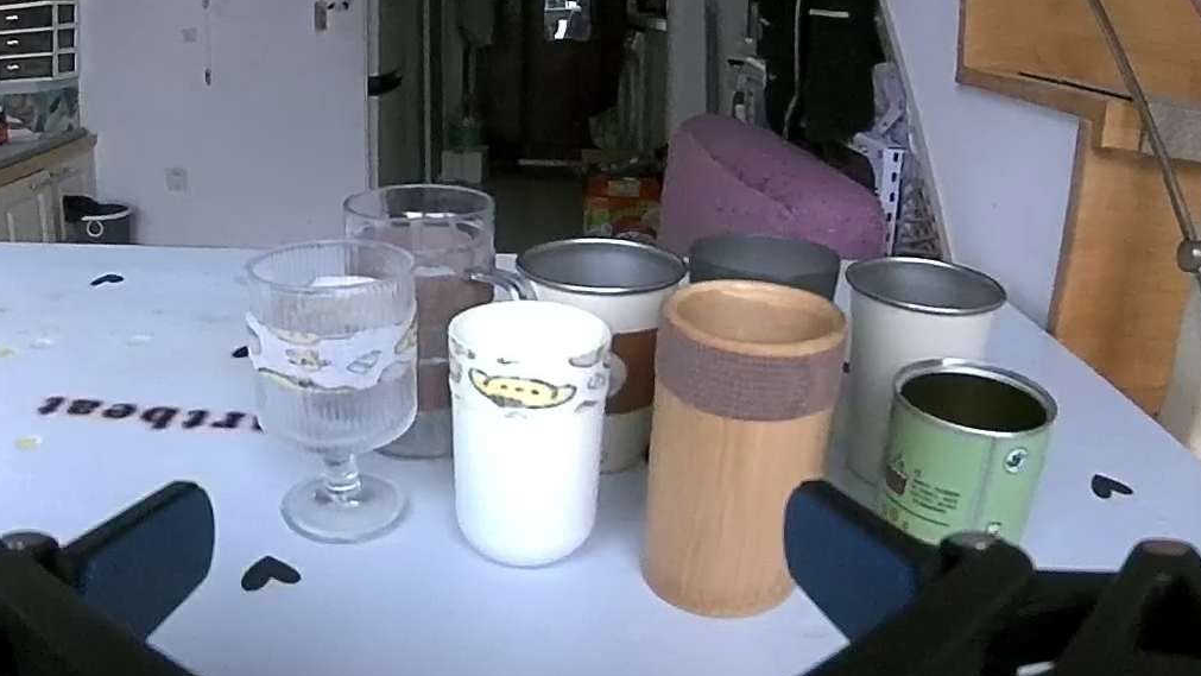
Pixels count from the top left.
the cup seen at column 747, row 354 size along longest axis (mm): 132
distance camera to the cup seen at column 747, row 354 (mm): 285
